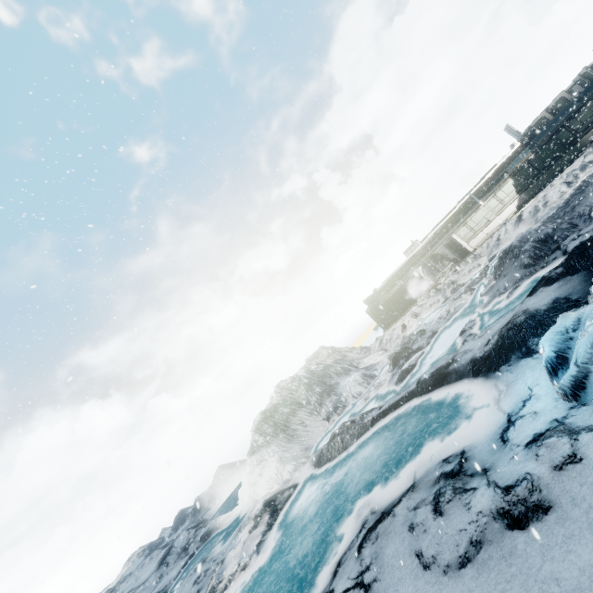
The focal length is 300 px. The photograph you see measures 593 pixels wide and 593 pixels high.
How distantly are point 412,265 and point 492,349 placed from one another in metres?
32.5

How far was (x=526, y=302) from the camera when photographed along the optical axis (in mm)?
12391

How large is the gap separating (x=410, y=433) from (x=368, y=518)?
4.49 m

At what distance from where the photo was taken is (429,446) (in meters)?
10.9

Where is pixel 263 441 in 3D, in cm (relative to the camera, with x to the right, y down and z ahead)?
(-294, 1296, 2650)

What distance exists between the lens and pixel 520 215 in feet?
86.4

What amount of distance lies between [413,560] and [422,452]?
454 centimetres

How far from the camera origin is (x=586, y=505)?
4.78 metres

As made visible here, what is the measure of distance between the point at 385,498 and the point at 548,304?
29.2ft

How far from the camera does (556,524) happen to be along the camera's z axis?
495 centimetres

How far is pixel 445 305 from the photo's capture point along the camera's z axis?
27.9 m

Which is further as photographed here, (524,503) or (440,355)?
(440,355)

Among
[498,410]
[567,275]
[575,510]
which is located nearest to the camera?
[575,510]

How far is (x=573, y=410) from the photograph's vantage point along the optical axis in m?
6.53

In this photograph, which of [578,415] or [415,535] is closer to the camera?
[578,415]

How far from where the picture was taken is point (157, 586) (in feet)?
96.9

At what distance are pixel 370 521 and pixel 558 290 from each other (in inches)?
414

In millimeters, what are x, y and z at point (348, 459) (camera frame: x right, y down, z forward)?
(2930, 9101, 16594)

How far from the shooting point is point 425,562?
645cm

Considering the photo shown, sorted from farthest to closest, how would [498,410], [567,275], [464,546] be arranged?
[567,275] → [498,410] → [464,546]

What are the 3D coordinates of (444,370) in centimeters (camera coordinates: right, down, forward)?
(708, 353, 1421)

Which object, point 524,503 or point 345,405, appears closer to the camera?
point 524,503

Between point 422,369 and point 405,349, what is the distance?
4283 millimetres
